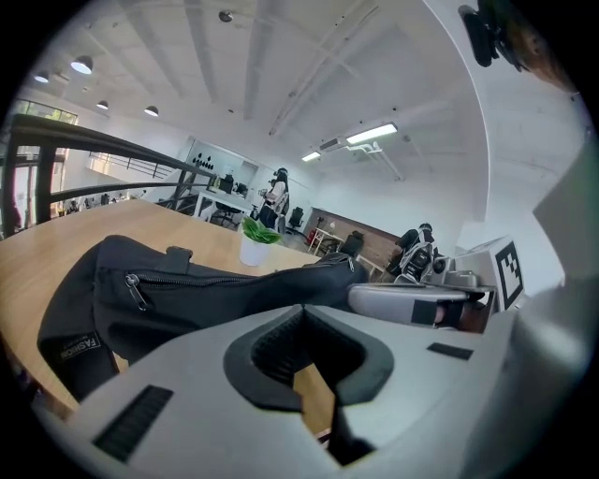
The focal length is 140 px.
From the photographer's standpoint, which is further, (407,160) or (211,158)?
(211,158)

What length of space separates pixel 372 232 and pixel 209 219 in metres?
3.689

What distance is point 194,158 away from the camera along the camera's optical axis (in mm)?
4714

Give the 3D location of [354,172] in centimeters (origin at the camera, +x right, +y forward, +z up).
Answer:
(176.0, 417.5, 213.2)

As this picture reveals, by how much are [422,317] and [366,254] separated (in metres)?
3.490

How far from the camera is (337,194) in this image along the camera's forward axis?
15.209ft

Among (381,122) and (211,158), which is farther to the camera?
(211,158)

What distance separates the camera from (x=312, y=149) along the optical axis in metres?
4.742

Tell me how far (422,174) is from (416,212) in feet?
3.001

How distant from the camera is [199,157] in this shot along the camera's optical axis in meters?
4.782

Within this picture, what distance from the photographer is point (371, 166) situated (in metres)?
3.558

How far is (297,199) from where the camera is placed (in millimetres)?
5905

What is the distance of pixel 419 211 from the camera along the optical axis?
230.8cm

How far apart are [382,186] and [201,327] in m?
4.069

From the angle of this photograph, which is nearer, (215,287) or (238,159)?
(215,287)

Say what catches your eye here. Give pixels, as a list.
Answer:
- bag (186, 290)

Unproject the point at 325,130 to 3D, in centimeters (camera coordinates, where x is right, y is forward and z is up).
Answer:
(70.9, 336.2, 302.1)

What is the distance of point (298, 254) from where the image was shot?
82.3 centimetres
